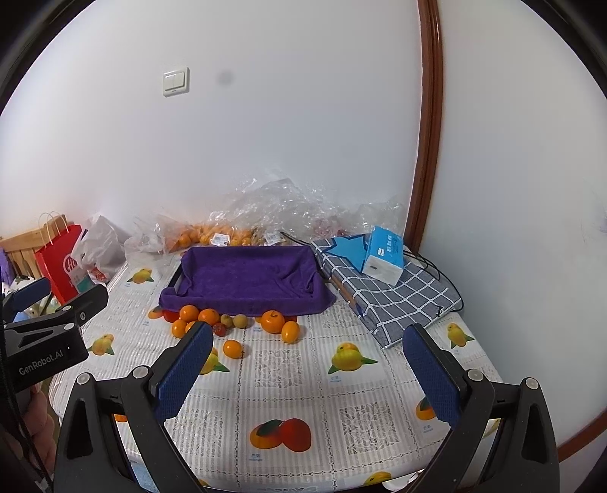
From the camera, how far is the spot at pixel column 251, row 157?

About 0.644 m.

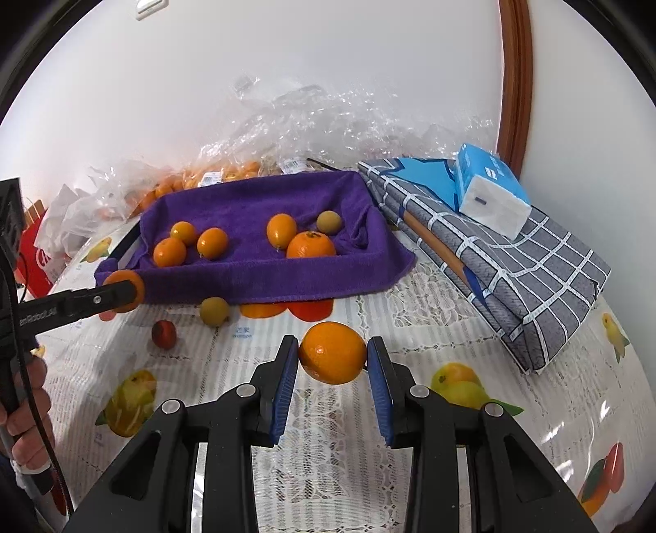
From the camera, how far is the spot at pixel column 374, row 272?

About 0.204 m.

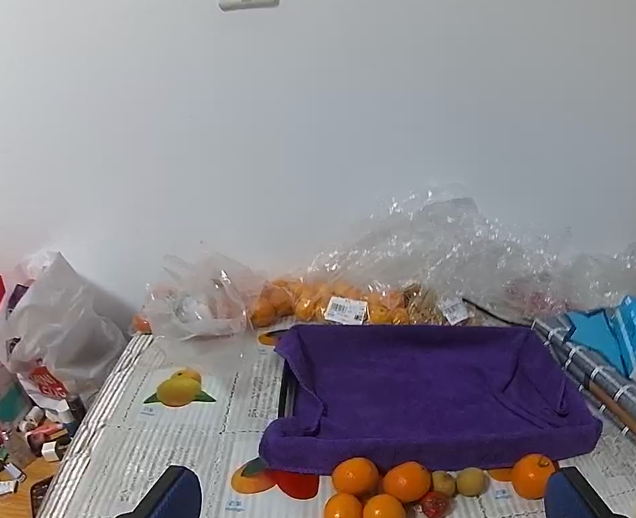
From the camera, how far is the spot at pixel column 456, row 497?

About 0.306 m.

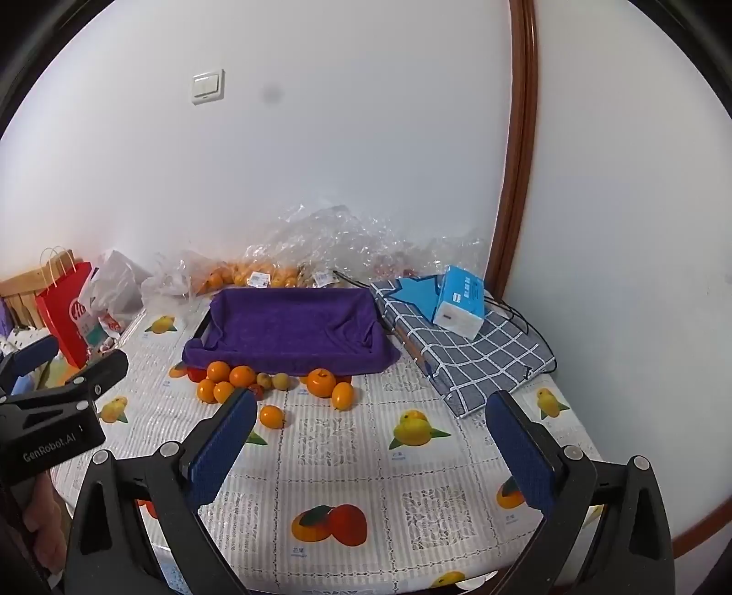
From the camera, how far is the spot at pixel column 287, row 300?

About 0.584 m.

